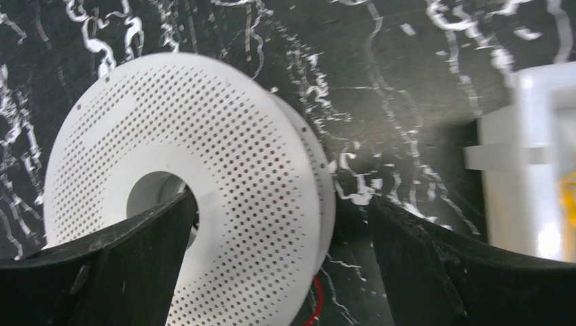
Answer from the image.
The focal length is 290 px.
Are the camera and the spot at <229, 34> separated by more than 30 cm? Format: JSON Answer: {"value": false}
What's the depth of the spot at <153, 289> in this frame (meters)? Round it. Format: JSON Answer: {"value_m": 0.11}
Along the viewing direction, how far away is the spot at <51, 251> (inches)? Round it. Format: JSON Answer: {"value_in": 3}
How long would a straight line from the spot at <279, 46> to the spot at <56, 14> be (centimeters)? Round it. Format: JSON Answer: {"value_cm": 24}
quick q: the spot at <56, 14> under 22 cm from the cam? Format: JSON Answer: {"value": false}
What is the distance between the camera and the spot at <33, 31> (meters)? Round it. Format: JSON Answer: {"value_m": 0.30}
